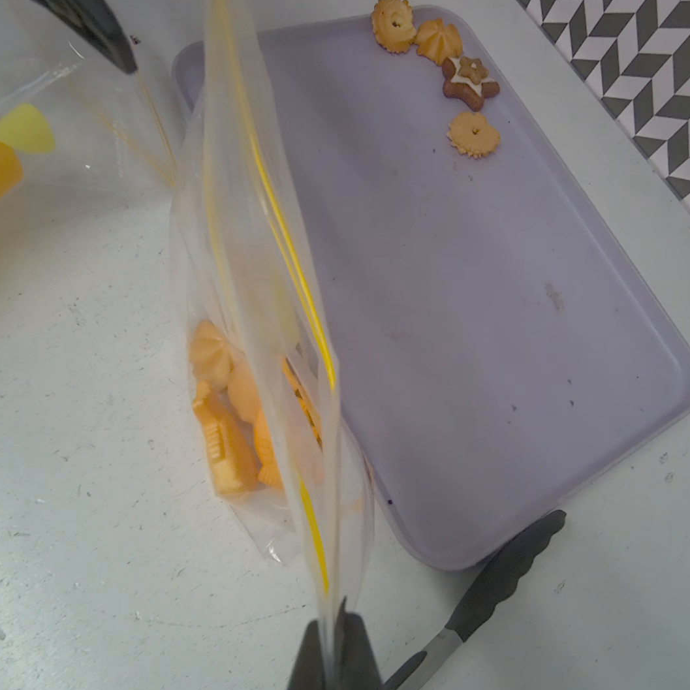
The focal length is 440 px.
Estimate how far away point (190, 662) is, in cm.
22.1
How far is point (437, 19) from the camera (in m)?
0.42
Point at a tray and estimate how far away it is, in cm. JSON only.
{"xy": [463, 294], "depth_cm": 33.7}
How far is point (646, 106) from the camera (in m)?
0.42
